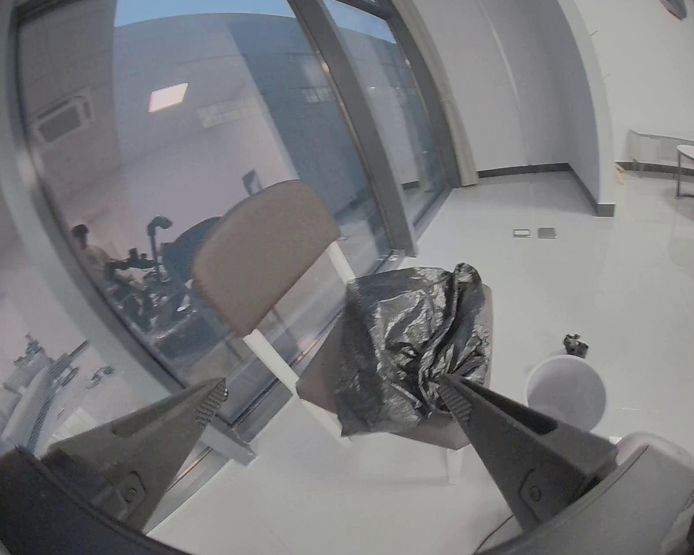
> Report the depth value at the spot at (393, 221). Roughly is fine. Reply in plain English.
Estimated at 1.5 m.
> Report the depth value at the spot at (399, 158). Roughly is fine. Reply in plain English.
Estimated at 1.7 m.
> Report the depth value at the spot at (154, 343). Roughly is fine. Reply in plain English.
Estimated at 0.6 m.
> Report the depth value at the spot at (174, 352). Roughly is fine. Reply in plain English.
Estimated at 0.7 m.
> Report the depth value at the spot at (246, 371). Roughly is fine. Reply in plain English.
Estimated at 0.9 m.
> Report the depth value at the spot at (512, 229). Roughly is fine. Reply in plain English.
Estimated at 1.4 m.
